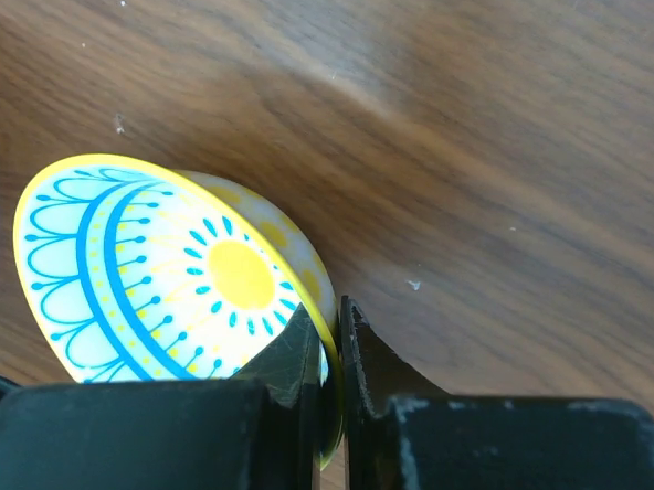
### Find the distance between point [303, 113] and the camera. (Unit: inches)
Maybe 5.8 inches.

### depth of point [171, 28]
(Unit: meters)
Around 0.142 meters.

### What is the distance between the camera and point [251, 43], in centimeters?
Point [251, 43] sits about 13.9 centimeters away.

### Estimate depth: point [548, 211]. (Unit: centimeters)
Roughly 14.5 centimeters.

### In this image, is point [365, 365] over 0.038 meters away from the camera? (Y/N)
Y

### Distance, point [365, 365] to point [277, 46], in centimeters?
Roughly 10.4 centimeters in a straight line.

